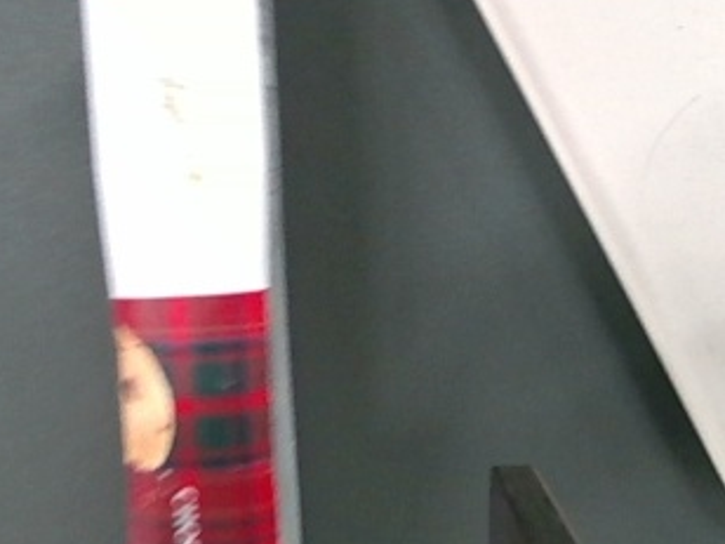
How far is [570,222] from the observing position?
293 mm

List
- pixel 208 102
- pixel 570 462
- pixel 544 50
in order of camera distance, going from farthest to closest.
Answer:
pixel 570 462, pixel 544 50, pixel 208 102

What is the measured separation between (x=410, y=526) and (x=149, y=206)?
0.158 m

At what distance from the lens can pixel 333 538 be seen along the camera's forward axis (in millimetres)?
311

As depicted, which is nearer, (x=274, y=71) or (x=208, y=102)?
(x=208, y=102)

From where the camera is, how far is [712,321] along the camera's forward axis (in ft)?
0.974

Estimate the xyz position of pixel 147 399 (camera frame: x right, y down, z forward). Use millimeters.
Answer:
(-49, 29, 209)

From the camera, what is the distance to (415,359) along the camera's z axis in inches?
11.83

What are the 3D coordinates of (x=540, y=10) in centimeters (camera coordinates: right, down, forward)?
(5.4, -8.0, 27.9)

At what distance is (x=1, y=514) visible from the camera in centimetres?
30.7

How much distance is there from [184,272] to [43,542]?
0.154m

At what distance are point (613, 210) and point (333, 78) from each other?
0.315 ft

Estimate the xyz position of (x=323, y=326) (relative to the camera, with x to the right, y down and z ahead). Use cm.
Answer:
(-1.3, 1.7, 29.8)

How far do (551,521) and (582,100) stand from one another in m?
0.181

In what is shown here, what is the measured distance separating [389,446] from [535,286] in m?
0.070

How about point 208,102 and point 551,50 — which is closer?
point 208,102

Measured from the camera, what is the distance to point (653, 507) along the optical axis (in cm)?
31.0

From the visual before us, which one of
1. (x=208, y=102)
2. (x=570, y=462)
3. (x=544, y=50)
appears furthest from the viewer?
(x=570, y=462)

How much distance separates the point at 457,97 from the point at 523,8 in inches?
1.33

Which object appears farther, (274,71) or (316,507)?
(316,507)

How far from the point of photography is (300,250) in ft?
0.964

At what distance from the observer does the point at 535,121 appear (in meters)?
0.287

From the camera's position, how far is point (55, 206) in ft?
0.948
